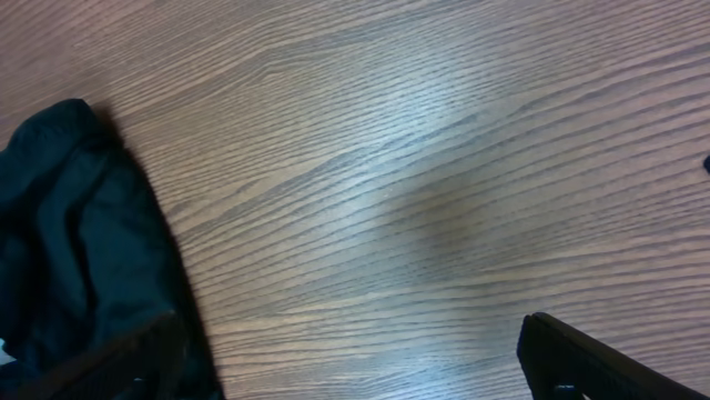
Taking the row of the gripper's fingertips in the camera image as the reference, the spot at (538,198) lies above it.
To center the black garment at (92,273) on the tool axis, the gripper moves 9.5 inches to the left and 5.1 inches down.
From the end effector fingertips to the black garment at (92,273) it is 13.4 inches.
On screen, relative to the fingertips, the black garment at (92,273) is higher.
